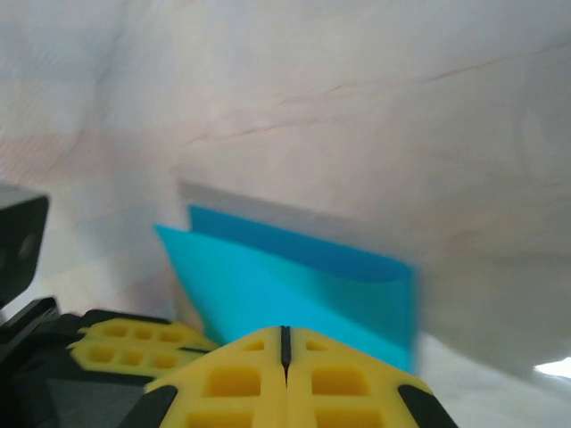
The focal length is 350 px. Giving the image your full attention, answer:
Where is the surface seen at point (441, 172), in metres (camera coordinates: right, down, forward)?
(0.036, -0.010, 0.079)

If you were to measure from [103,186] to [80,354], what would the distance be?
0.09m

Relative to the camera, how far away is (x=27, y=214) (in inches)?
5.01

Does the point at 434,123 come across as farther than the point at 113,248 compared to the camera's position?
No

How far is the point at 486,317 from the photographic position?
3.22 inches

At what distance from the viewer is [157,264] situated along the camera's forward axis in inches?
6.94

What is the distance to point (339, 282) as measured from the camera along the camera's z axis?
0.11 m

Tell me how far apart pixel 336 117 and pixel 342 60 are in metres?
0.01

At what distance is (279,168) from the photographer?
10.9 centimetres

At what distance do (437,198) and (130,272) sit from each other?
17.4cm

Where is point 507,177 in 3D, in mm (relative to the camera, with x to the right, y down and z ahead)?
(46, -8, 71)

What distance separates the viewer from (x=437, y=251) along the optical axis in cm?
8.5

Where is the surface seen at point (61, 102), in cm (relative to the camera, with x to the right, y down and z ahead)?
(-12.5, -6.4, 19.7)

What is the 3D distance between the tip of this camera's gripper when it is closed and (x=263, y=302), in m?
0.04

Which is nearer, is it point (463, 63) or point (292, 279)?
point (463, 63)

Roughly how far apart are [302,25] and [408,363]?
0.318 ft

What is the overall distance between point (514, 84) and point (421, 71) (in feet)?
0.06

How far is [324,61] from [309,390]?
3.00 inches

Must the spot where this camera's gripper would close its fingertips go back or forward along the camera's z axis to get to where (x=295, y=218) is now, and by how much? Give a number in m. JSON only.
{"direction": "forward", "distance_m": 0.018}

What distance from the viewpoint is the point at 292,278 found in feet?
0.39

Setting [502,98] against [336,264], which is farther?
[336,264]

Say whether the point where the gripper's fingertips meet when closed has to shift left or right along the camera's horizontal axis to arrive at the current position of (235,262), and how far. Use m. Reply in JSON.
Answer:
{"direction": "left", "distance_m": 0.019}

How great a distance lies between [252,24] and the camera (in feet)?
0.33

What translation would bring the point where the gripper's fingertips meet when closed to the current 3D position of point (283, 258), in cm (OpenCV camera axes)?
(-0.1, -2.1, 2.5)

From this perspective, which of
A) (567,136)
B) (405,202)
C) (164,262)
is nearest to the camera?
(567,136)

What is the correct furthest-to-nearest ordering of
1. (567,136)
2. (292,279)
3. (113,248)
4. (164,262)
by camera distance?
(113,248) → (164,262) → (292,279) → (567,136)

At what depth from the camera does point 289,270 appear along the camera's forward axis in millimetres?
117
